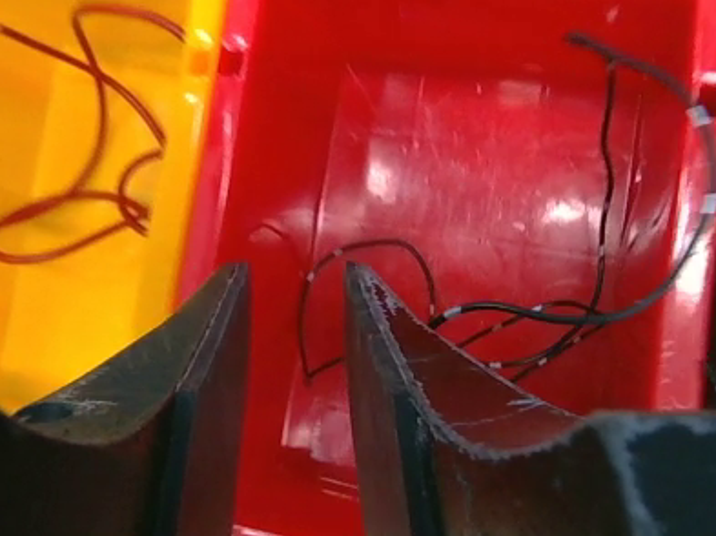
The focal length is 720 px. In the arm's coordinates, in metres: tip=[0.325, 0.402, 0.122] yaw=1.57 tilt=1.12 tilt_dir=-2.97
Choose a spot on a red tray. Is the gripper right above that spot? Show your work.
Red tray: at (403, 92)
Where the gripper would land: (392, 305)
Gap right in the picture ≈ 0.007 m
Gap up in the picture ≈ 0.072 m
Picture right, in the arm's axes = (cos(yaw), sin(yaw)) = (cos(1.57), sin(1.57)) = (0.001, 1.000)
Picture up, in the arm's axes = (-sin(yaw), cos(yaw)) = (-1.000, 0.001)
Move = gap right * picture right + gap up * picture up = 0.007 * (0.001, 1.000) + 0.072 * (-1.000, 0.001) = (-0.072, 0.007) m
New position = tip + move = (0.325, 0.402) + (-0.072, 0.007) = (0.253, 0.409) m
Length of the move = sqrt((-0.072)^2 + 0.007^2) = 0.072 m
Lined up (within 0.02 m)? 0.072 >= 0.02, so no
